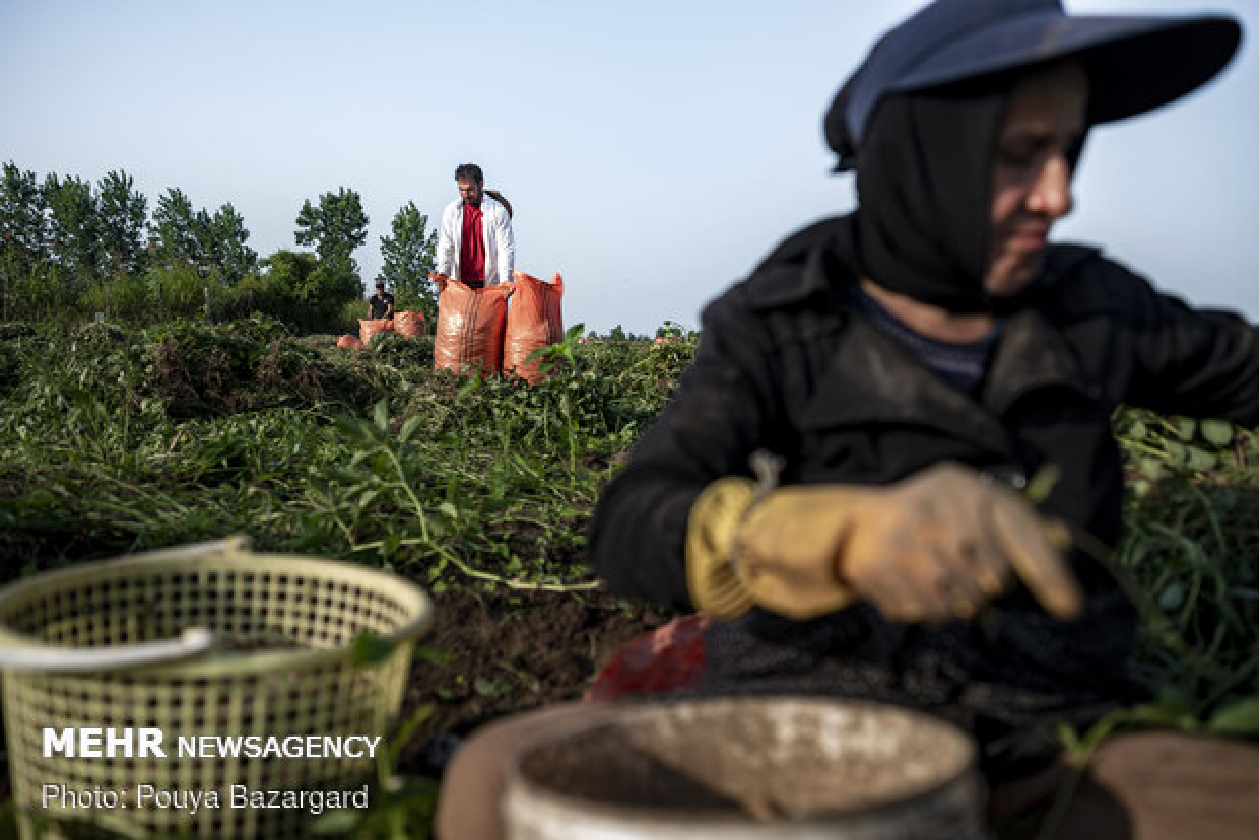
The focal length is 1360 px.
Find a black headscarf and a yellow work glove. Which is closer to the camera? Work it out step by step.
Black headscarf: pixel (931, 195), depth ≈ 112.8 cm
Yellow work glove: pixel (878, 548), depth ≈ 92.1 cm
Depths: 92.1 < 112.8
Closer to the camera: yellow work glove
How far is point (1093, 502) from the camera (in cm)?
117.7
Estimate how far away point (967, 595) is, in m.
0.91
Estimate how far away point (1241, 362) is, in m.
1.28
